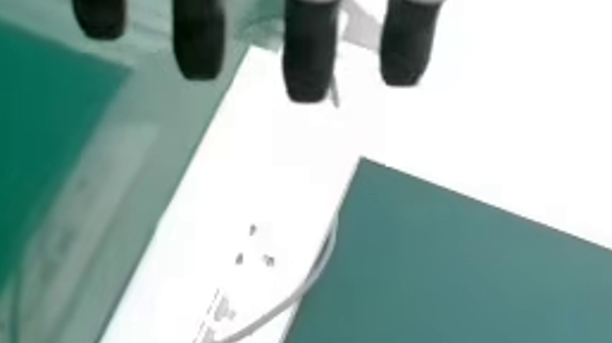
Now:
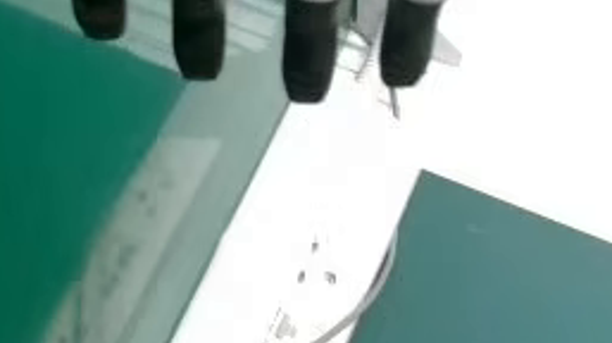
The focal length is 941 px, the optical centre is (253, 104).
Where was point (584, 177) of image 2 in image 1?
[524, 163]
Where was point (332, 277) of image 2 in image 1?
[270, 260]
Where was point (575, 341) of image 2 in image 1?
[516, 324]
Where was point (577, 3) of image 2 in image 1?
out of view
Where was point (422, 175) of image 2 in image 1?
[362, 162]
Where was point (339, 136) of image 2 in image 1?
[277, 124]
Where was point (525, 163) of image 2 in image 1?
[464, 149]
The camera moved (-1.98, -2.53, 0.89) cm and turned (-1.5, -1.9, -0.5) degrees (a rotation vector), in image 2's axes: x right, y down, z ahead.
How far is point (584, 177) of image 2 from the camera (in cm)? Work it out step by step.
Match in image 1: (524, 163)
Lens distortion: too large to triangulate
Depth by eye ≈ 65.3 cm
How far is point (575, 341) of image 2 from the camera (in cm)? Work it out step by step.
Match in image 1: (516, 324)
Lens distortion: too large to triangulate
Depth by eye ≈ 60.2 cm
